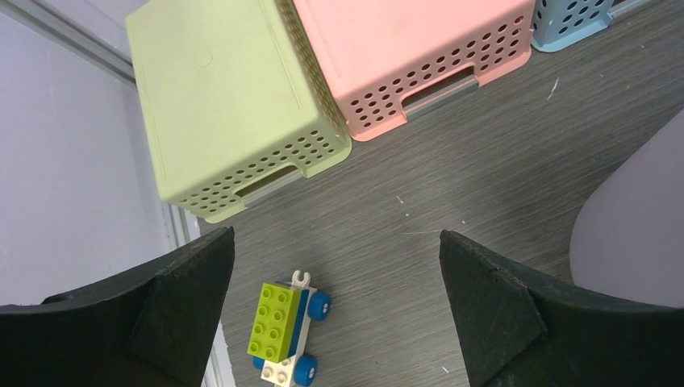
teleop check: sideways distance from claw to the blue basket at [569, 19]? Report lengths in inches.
right: 8.5
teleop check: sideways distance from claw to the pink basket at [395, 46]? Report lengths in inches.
right: 2.0
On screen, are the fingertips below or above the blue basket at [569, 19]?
below
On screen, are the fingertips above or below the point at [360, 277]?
above
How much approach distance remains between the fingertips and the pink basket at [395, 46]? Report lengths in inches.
8.8
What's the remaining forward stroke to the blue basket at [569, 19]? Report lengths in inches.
9.9
